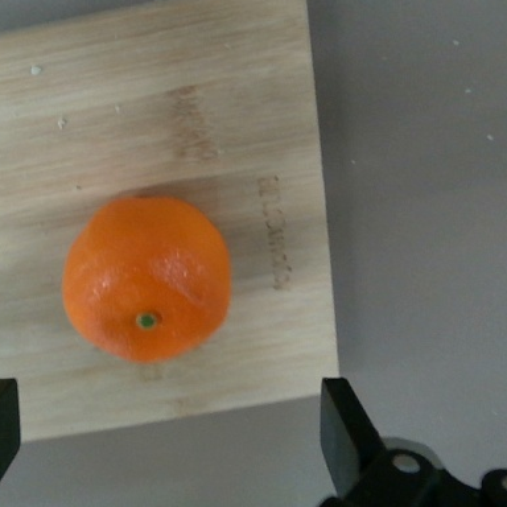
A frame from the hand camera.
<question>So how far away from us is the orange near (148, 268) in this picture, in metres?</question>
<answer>Roughly 0.200 metres.</answer>
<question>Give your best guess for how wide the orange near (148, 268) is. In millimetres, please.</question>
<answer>Roughly 70 millimetres.</answer>
